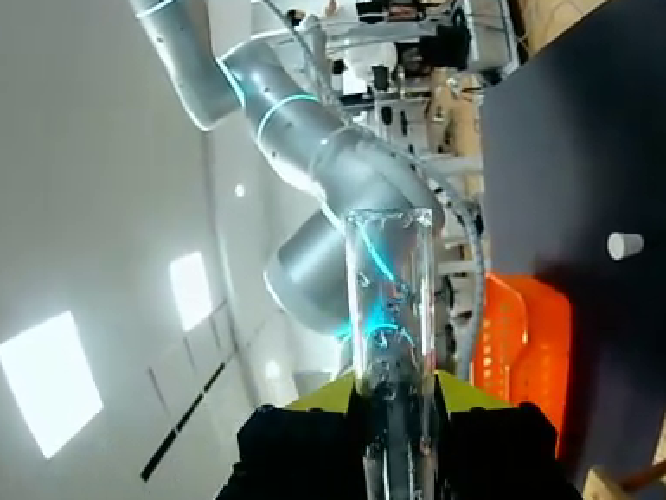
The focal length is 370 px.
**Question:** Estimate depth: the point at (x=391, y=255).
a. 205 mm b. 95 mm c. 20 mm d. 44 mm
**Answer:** b. 95 mm

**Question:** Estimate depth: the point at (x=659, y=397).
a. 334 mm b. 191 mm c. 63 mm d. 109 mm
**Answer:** b. 191 mm

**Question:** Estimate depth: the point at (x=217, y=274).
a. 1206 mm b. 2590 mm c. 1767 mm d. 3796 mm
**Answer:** d. 3796 mm

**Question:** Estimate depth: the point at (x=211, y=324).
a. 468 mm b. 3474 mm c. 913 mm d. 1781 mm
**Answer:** b. 3474 mm

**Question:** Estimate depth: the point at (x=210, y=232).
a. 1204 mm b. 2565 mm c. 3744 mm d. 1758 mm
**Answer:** c. 3744 mm

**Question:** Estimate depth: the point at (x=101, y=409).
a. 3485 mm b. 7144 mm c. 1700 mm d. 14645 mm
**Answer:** c. 1700 mm

